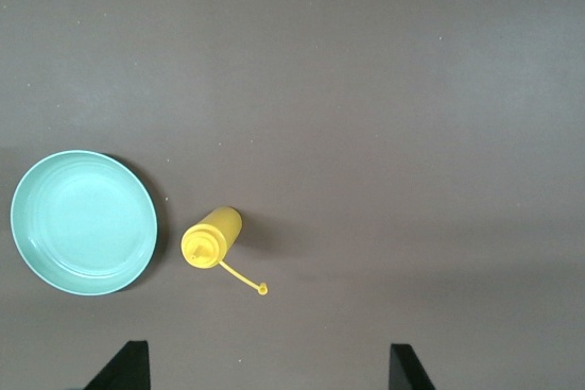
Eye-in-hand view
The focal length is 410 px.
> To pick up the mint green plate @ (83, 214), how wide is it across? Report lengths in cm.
Looks like 19.8 centimeters.
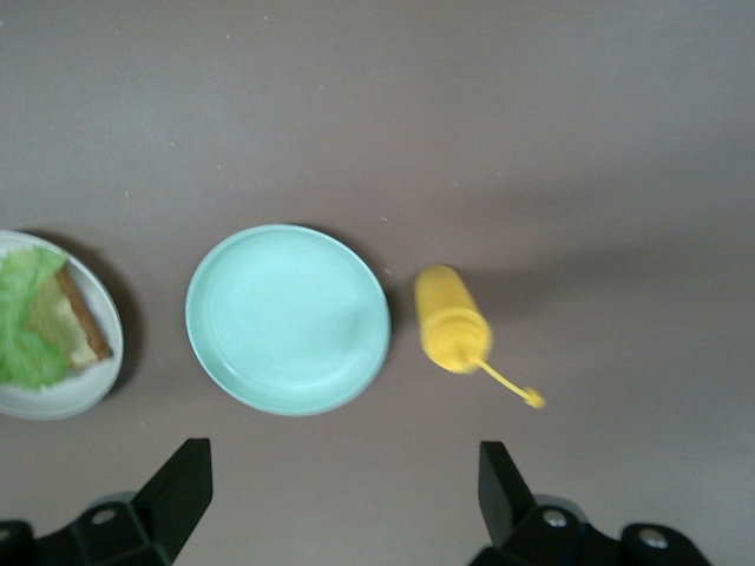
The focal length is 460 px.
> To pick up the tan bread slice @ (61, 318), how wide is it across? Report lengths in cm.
Looks like 5.1 centimeters.
